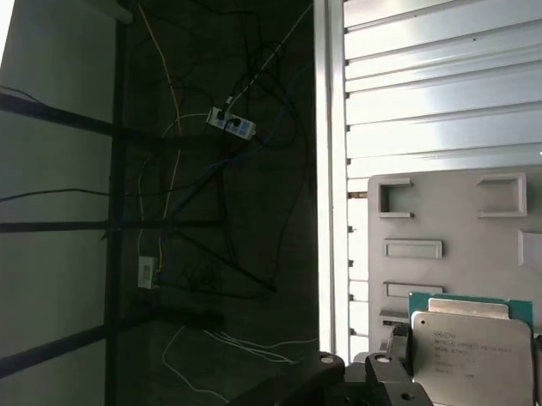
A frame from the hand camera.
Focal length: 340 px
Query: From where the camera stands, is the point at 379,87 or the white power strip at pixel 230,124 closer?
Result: The point at 379,87 is closer to the camera.
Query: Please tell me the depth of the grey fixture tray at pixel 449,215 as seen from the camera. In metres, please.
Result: The depth is 0.316m.
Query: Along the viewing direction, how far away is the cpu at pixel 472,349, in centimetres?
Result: 11.9cm, roughly.
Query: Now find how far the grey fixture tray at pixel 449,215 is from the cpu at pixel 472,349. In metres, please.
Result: Roughly 0.222m in a straight line.
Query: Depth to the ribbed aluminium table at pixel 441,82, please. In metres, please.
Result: It's roughly 0.333m from the lens.
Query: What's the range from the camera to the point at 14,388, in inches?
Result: It's roughly 45.6in from the lens.
